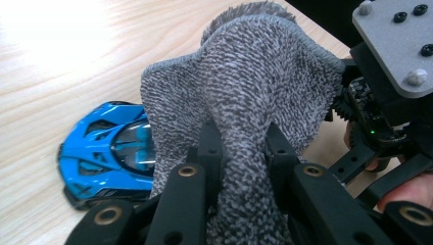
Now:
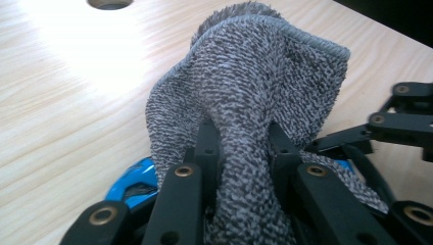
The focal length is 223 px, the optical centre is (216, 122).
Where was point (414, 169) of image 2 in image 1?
hidden
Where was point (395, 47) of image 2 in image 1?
[320, 41]
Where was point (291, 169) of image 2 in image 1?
on the gripper
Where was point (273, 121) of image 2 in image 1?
moved
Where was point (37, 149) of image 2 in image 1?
[4, 94]
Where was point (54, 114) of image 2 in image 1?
[19, 66]
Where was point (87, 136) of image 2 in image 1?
[53, 87]
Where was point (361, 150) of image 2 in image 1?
moved
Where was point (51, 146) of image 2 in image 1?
[18, 93]
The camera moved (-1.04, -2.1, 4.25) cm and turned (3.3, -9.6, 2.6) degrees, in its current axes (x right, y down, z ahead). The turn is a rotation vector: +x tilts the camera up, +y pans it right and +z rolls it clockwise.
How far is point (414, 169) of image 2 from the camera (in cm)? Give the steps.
Match in image 1: hidden, so can't triangulate
Depth ≈ 16.3 cm
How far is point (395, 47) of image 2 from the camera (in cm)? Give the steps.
Match in image 1: (320, 41)
Lens distortion: small
Corrected for the turn = (320, 41) rotated by (-3.3, 9.6, -2.6) degrees = (363, 42)
Shift in x = 363 − 395 = -32 px
Pixels from centre = 363 − 216 = 147 px
Depth = (focal length × move right − pixels from centre × move ahead) / shift = (223 × (-1.04) − 147 × 4.25) / (-32) = (-231.92 − 624.75) / (-32) = -856.67 / (-32) = 26.8 cm
